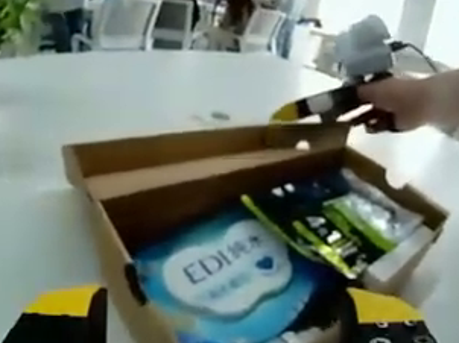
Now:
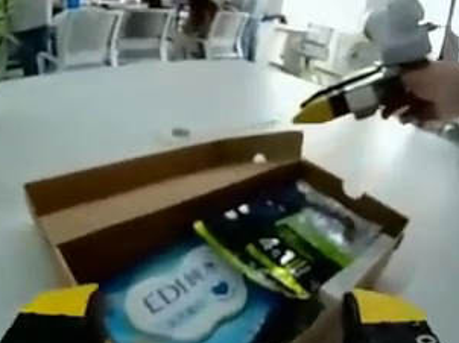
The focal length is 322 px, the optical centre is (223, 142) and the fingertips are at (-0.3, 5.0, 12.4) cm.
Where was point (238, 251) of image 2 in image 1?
[285, 226]
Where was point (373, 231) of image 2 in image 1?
[414, 221]
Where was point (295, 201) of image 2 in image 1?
[340, 185]
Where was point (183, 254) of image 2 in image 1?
[227, 226]
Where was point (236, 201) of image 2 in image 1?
[283, 178]
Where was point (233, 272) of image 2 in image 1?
[278, 248]
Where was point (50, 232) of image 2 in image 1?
[94, 190]
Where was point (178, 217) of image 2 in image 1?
[226, 188]
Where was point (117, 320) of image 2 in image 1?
[155, 288]
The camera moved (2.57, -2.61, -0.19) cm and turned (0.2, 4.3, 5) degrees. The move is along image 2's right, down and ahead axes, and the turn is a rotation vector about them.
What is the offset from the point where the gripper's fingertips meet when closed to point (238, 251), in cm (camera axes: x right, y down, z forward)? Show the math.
In image 1: (285, 226)
Lens distortion: too large to triangulate
Estimated depth ≈ 26.4 cm
Right of the camera ≈ 1.2 cm
Down from the camera ≈ 9.3 cm
From the fingertips = (right, down, depth) - fingertips = (1.2, 9.3, 26.4) - (-0.3, 5.0, 12.4) = (1.5, 4.3, 14.0) cm
If I closed now, would that point be between the fingertips? no
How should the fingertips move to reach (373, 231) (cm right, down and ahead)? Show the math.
In image 1: (414, 221)
Lens distortion: noticeable, but triangulation still works here
With the camera's turn undone = (414, 221) rotated by (-0.2, -4.3, -5) degrees = (389, 204)
Shift in y = 204 - 231 = -27 px
Pixels from centre = 204 - 142 = 62 px
Depth = (focal length × move down - pixels from centre × move ahead) / shift = (322 × (-2.61) - 62 × (-0.19)) / (-27) = (-840.42 - (-11.78)) / (-27) = -828.64 / (-27) = 30.7 cm
Right of the camera ≈ 15.8 cm
Down from the camera ≈ 9.4 cm
From the fingertips = (right, down, depth) - fingertips = (15.8, 9.4, 30.7) - (-0.3, 5.0, 12.4) = (16.1, 4.4, 18.3) cm
If I closed now, would that point be between the fingertips? no
